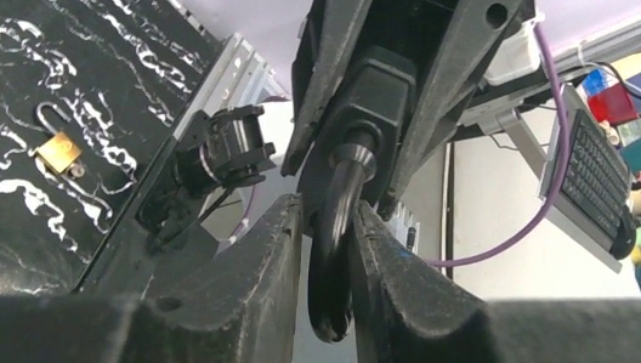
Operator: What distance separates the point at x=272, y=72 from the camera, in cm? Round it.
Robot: 90 centimeters
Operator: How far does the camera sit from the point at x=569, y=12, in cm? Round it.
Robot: 71 centimeters
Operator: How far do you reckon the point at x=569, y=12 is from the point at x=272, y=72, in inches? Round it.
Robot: 19 inches
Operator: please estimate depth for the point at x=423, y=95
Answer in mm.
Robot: 179 millimeters
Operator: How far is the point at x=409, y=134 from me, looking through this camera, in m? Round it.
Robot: 0.18 meters
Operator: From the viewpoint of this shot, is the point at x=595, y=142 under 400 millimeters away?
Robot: no
